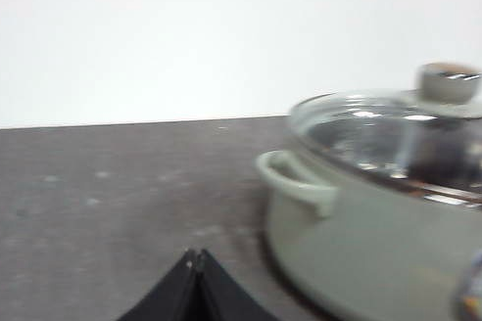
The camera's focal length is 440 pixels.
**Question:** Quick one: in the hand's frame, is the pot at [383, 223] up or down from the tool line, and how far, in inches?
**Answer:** It's 2.5 in down in the gripper's frame.

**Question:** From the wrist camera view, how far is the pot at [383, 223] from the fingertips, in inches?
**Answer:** Distance is 8.4 in.

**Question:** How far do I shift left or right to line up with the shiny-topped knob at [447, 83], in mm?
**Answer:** Estimate: 188 mm right.

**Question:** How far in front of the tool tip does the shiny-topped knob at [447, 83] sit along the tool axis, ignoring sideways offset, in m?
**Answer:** 0.236 m forward.

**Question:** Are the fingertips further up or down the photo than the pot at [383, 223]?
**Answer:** In the photo, the fingertips appear further down.

